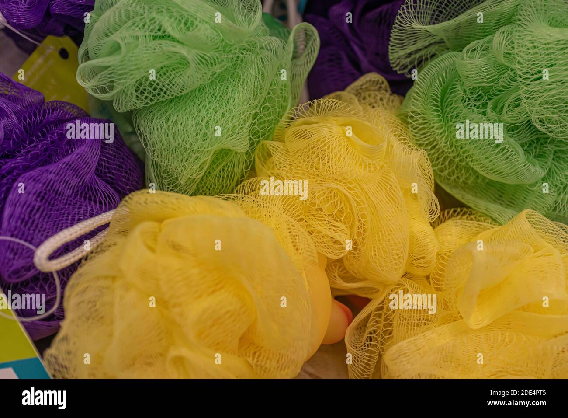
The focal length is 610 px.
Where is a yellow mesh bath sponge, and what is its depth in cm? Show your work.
Position in the image: (190, 295)
Endpoints: (65, 311), (327, 281)
Size in the image = sqrt((327 - 65)^2 + (311 - 281)^2) = 264 px
Physical size ≈ 10.9 cm
Depth = focal length * physical size / size in the image = 610 * 10.9 / 264 = 25.2 cm
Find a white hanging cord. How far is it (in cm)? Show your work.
Position in the image: (68, 238)
Endpoints: (36, 266), (113, 213)
Size in the image = sqrt((113 - 36)^2 + (266 - 213)^2) = 93 px
Physical size ≈ 4.1 cm
Depth = focal length * physical size / size in the image = 610 * 4.1 / 93 = 26.9 cm
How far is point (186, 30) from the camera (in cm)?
28.4
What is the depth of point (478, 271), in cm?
26.9
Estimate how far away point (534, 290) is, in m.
0.271
